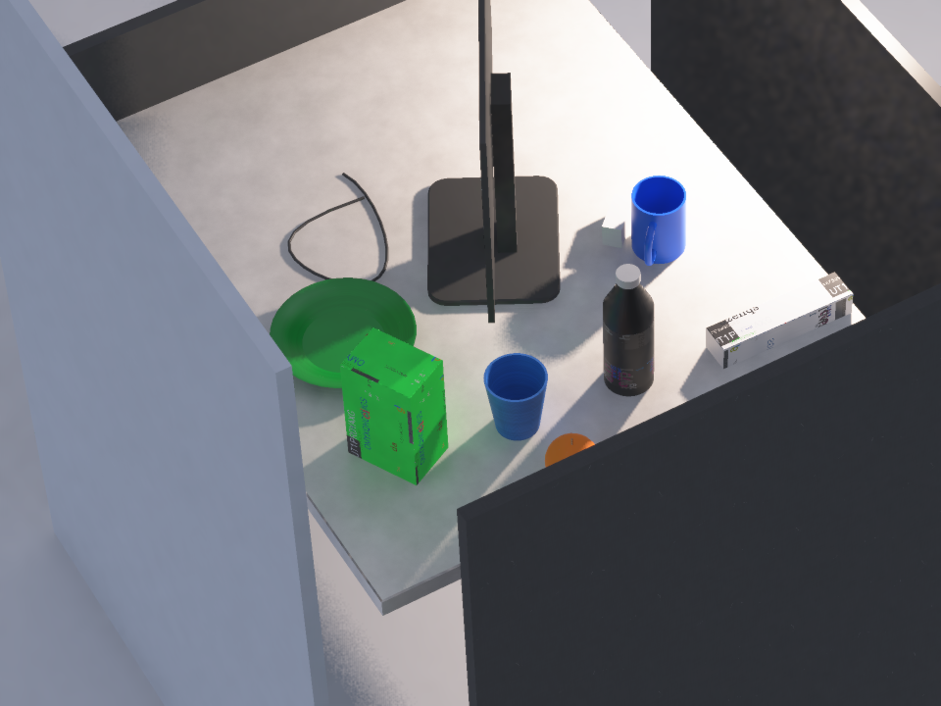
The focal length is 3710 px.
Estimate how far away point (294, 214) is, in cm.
486.1
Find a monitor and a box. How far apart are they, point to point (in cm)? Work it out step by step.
Monitor: at (514, 213), depth ≈ 473.3 cm
Box: at (394, 406), depth ≈ 445.9 cm
Gap across the image ≈ 28.3 cm
Depth gap = 473.3 - 445.9 = 27.4 cm
Total distance = √(gap across the image² + depth gap²) = √(28.3² + 27.4²) = 39.4 cm
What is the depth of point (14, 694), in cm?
533.8
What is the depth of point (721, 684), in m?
4.46
